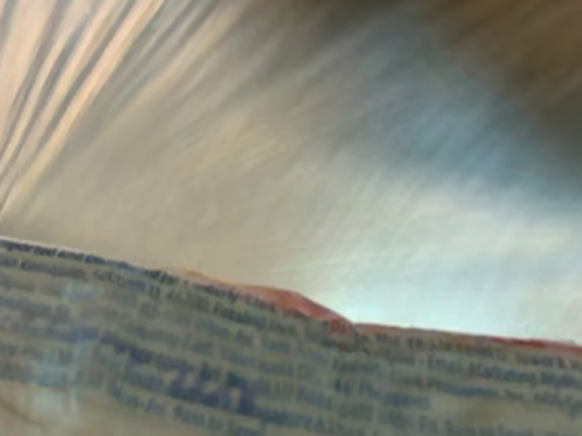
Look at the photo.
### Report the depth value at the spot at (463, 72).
70 mm

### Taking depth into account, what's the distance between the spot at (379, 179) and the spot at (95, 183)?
89 mm

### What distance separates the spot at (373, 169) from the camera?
100 mm

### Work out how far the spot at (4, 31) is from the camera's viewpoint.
99 mm

